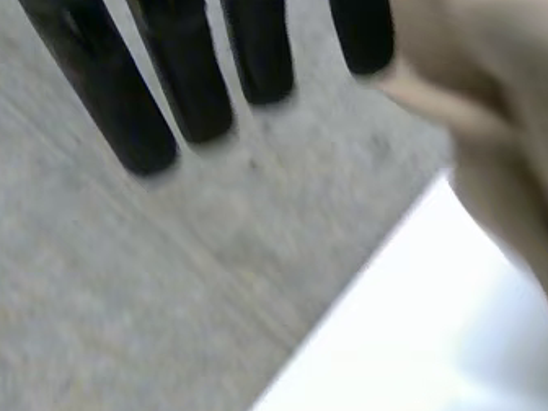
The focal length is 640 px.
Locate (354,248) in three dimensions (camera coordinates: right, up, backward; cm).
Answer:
(8.3, -4.4, -64.6)

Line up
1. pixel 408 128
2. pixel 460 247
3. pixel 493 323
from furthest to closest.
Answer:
pixel 408 128 > pixel 460 247 > pixel 493 323

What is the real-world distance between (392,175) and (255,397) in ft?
0.865

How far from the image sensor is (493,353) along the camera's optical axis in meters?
0.376

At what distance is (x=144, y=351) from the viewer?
0.577 meters

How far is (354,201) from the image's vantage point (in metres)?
0.649

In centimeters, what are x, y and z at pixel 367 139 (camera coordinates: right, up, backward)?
(9.7, 6.8, -65.9)

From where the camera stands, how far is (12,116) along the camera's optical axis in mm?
557

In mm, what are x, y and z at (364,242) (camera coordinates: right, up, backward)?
(93, -38, -651)

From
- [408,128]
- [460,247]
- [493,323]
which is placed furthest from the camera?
[408,128]

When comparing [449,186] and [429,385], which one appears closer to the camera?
[429,385]

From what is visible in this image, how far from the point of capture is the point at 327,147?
644 millimetres

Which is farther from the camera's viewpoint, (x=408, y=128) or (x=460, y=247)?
(x=408, y=128)

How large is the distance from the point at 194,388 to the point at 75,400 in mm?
100

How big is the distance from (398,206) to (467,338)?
10.71 inches

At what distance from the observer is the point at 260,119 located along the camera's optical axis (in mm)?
623

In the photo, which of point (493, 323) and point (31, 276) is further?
point (31, 276)

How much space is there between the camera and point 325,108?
25.43 inches

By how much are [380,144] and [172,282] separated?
0.253 metres

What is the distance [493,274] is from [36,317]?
1.216 ft

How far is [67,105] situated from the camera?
0.571 meters

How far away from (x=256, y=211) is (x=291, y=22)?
0.188m

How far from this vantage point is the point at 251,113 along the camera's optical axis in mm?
622
